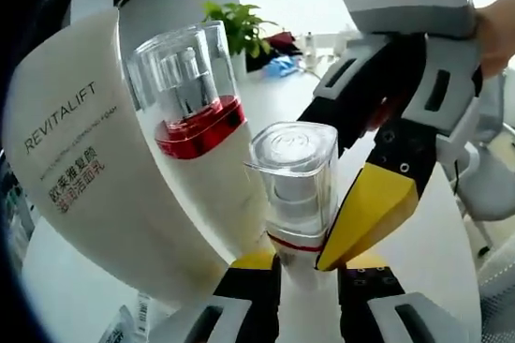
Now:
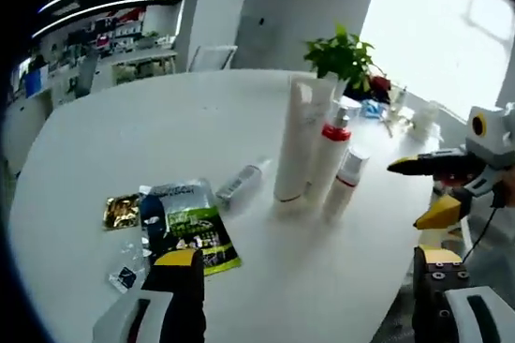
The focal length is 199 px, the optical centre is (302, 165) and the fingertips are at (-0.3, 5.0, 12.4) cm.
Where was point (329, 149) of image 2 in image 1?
[207, 175]
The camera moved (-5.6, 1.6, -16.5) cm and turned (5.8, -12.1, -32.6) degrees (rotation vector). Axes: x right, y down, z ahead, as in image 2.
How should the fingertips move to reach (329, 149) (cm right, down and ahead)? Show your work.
Same point in image 1: (207, 175)
Lens distortion: small
With the camera's turn undone = (207, 175) rotated by (-5.8, 12.1, 32.6) degrees = (256, 155)
Shift in x = 256 − 329 = -73 px
Pixels from centre = 256 − 302 = -46 px
Depth = (focal length × move right − pixels from centre × move ahead) / shift = (199 × (-5.6) − (-46) × (-16.5)) / (-73) = (-1114.4 − 759) / (-73) = -1873.4 / (-73) = 25.7 cm
Right of the camera = (x − centre x) × depth / focal length = (329 − 302) × 25.7 / 199 = 3.5 cm
Down from the camera = (y − centre y) × depth / focal length = (149 − 165) × 25.7 / 199 = -2.1 cm
From the fingertips = (right, down, depth) − fingertips = (3.5, -2.1, 25.7) − (-0.3, 5.0, 12.4) = (3.8, -7.1, 13.3) cm
Between the fingers? no
